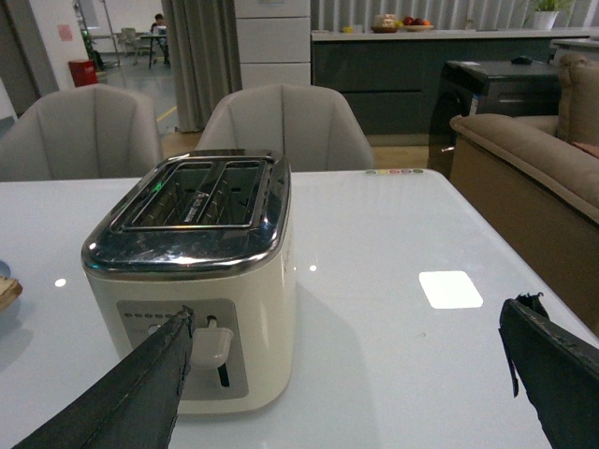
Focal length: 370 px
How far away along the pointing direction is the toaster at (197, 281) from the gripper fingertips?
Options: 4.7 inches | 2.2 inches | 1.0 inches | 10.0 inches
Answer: 4.7 inches
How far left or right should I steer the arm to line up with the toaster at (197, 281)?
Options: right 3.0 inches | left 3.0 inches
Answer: left 3.0 inches
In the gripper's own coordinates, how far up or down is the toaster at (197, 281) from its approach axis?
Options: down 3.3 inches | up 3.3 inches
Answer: down 3.3 inches
